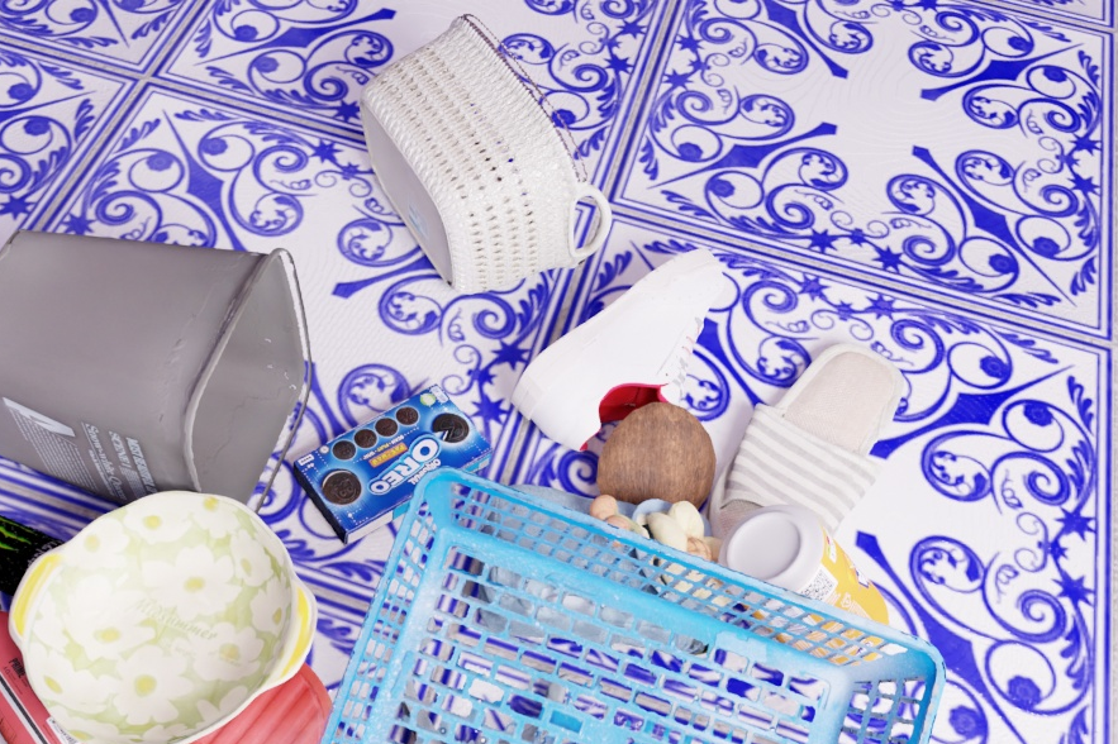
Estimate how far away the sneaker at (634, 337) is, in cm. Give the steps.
Edges: (522, 414), (725, 266)
Real size across the view ≈ 21.8 cm
Size in the image = √((725 - 522)² + (414 - 266)²) = 251 px
Focal length ≈ 1160 px
Depth = focal length × real size / size in the image = 1160 × 21.8 / 251 = 100.7 cm
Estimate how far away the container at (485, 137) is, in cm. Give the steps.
Edges: (426, 44), (575, 266)
Real size across the view ≈ 24.6 cm
Size in the image = √((575 - 426)² + (266 - 44)²) = 267 px
Depth = focal length × real size / size in the image = 1160 × 24.6 / 267 = 106.9 cm
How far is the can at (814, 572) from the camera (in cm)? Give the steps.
Edges: (718, 531), (880, 592)
Real size across the view ≈ 12.6 cm
Size in the image = √((880 - 718)² + (592 - 531)²) = 173 px
Depth = focal length × real size / size in the image = 1160 × 12.6 / 173 = 84.5 cm
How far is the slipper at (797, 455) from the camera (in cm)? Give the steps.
Edges: (815, 358), (726, 540)
Real size across the view ≈ 17.1 cm
Size in the image = √((815 - 726)² + (540 - 358)²) = 203 px
Depth = focal length × real size / size in the image = 1160 × 17.1 / 203 = 97.7 cm
